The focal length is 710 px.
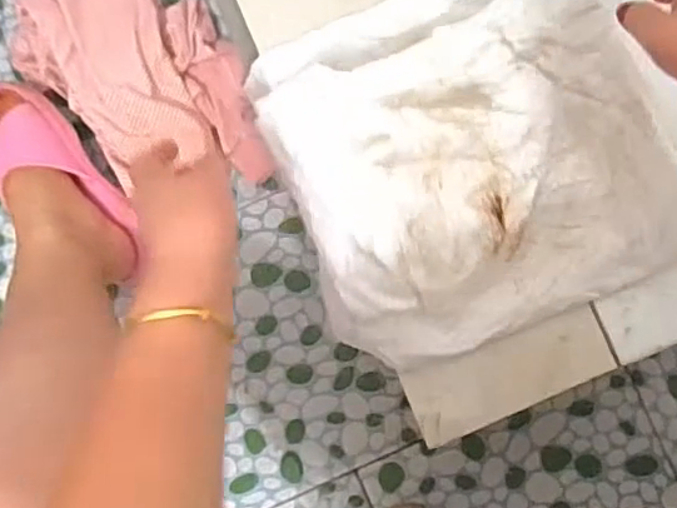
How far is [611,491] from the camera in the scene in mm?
703

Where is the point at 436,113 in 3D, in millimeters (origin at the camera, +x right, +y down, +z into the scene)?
(77, -109, 545)

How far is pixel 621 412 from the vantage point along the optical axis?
0.709 metres

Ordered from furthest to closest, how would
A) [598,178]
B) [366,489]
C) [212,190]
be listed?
[366,489] → [598,178] → [212,190]

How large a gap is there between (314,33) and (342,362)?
13.23 inches

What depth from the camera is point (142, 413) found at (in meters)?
0.367

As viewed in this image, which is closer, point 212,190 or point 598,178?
point 212,190

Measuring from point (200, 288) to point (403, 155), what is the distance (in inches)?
8.08

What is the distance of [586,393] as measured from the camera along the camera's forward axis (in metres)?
0.712

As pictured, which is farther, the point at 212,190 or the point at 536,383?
the point at 536,383

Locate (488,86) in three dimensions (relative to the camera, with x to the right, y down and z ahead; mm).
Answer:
(116, -127, 531)

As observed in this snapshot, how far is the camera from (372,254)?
0.562 m

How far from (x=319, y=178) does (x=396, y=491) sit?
1.196 ft

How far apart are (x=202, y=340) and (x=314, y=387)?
0.389 metres

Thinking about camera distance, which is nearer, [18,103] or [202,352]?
[202,352]

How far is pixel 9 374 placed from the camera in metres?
0.520

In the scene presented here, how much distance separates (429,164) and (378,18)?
0.595 ft

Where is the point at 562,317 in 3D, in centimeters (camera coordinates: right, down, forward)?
(19.9, 5.7, 60.7)

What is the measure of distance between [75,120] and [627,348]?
60.9 cm

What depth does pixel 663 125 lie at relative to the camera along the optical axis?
0.547m

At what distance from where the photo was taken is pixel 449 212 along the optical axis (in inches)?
22.04

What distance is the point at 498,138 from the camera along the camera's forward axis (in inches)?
21.49

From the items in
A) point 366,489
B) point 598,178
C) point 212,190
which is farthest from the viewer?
point 366,489
